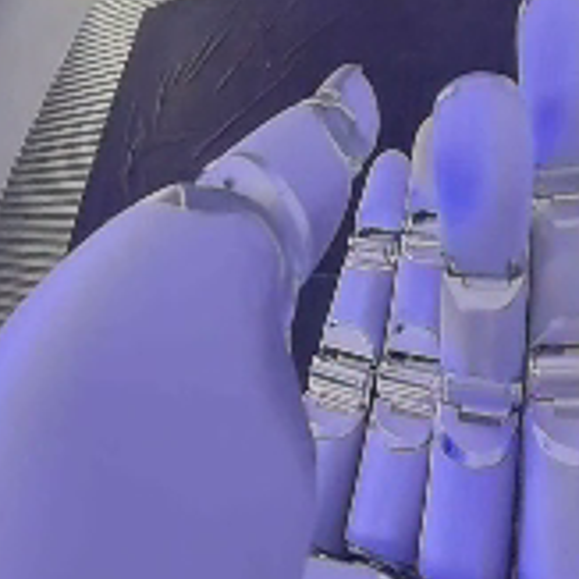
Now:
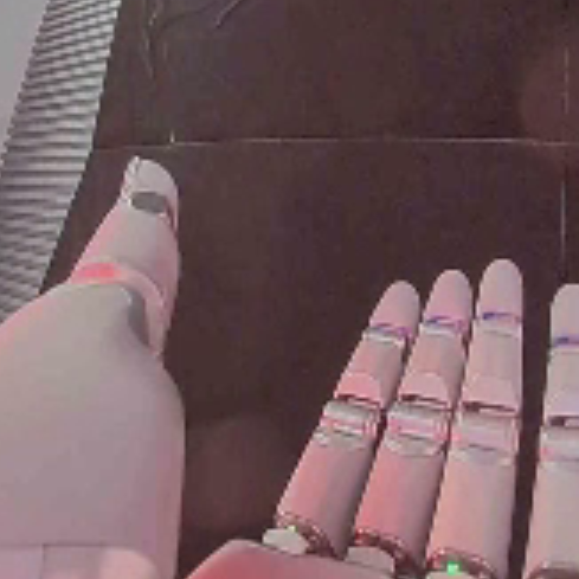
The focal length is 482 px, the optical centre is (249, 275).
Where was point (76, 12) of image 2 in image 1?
[61, 132]
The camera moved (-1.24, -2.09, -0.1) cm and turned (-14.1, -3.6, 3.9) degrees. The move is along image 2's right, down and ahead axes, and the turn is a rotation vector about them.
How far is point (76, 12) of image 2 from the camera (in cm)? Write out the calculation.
In image 1: (61, 132)
Lens distortion: too large to triangulate
Depth: about 129.2 cm
